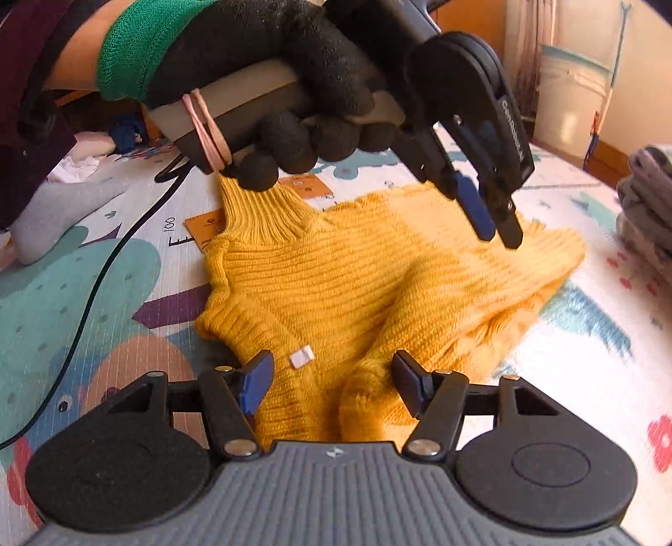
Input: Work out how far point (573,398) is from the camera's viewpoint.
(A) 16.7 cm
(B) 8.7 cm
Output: (A)
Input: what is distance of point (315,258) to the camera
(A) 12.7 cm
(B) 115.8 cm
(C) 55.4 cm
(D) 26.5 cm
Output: (D)
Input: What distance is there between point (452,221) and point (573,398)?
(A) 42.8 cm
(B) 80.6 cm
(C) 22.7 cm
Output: (C)
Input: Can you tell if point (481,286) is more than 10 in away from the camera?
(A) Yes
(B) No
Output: (B)
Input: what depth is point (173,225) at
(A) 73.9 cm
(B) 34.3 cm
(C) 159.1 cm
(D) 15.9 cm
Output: (B)
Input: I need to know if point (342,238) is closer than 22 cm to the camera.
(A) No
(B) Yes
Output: (A)
